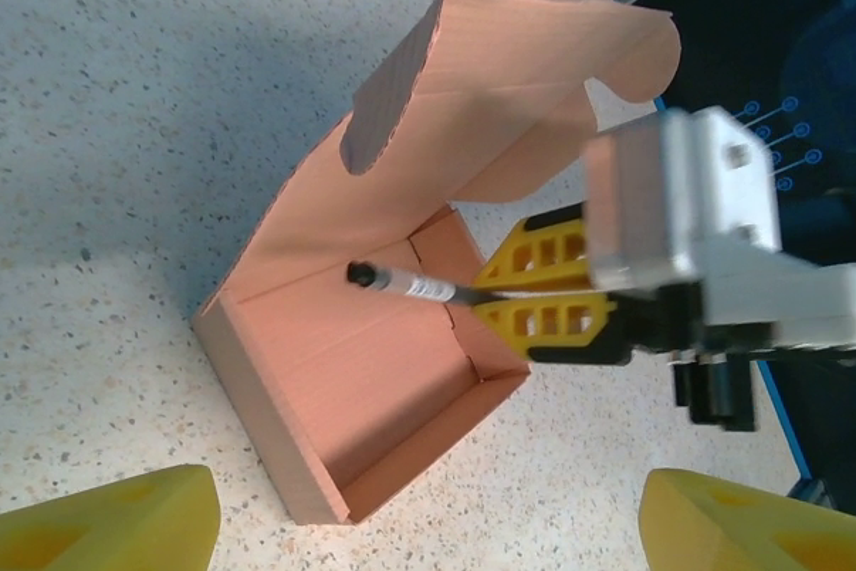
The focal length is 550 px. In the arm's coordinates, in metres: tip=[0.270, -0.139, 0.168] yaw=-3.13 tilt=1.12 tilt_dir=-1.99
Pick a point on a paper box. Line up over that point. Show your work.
Paper box: at (378, 392)
Going straight down, the gripper lands at: (146, 536)
Gap right in the image: about 0.098 m
Gap up in the image: about 0.074 m
Image right, in the arm's axes = (cos(yaw), sin(yaw)) = (cos(-3.13), sin(-3.13)) = (-1.000, -0.012)
Image up, in the arm's axes = (-sin(yaw), cos(yaw)) = (0.012, -1.000)
Move = gap right * image right + gap up * image up = 0.098 * (-1.000, -0.012) + 0.074 * (0.012, -1.000) = (-0.097, -0.075) m
New position = tip + move = (0.270, -0.139) + (-0.097, -0.075) = (0.173, -0.214) m
Length of the move = sqrt((-0.097)^2 + (-0.075)^2) = 0.123 m
Lined up before the move (within 0.02 m)? 0.123 >= 0.02, so no
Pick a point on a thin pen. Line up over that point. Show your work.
Thin pen: at (406, 284)
Going straight down, the gripper lands at: (146, 536)
Gap right in the image: about 0.042 m
Gap up in the image: about 0.080 m
Image right, in the arm's axes = (cos(yaw), sin(yaw)) = (cos(-3.13), sin(-3.13)) = (-1.000, -0.012)
Image up, in the arm's axes = (-sin(yaw), cos(yaw)) = (0.012, -1.000)
Move = gap right * image right + gap up * image up = 0.042 * (-1.000, -0.012) + 0.080 * (0.012, -1.000) = (-0.041, -0.081) m
New position = tip + move = (0.270, -0.139) + (-0.041, -0.081) = (0.229, -0.220) m
Length of the move = sqrt((-0.041)^2 + (-0.081)^2) = 0.091 m
Lined up before the move (within 0.02 m)? 0.091 >= 0.02, so no
